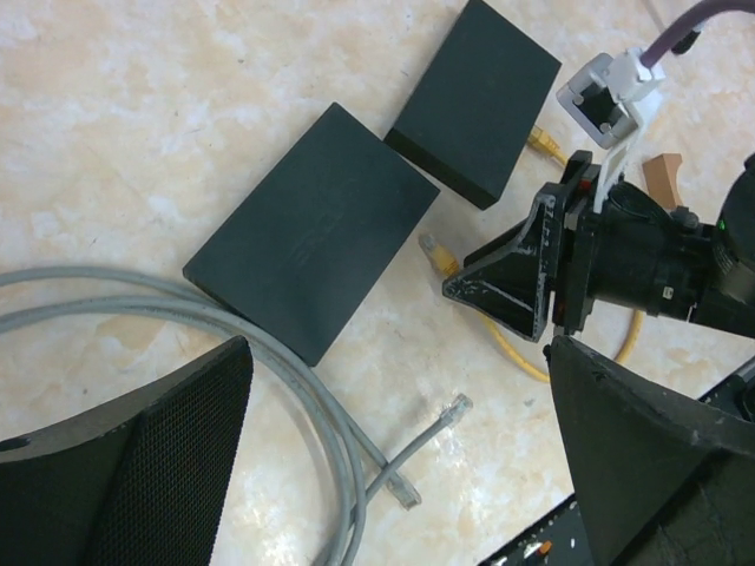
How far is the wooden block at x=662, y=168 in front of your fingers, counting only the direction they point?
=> roughly 308 millimeters
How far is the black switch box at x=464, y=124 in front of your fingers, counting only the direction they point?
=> roughly 269 millimeters
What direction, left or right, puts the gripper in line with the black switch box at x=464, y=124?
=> right
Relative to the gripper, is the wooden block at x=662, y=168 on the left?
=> no
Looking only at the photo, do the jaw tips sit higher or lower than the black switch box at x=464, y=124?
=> lower
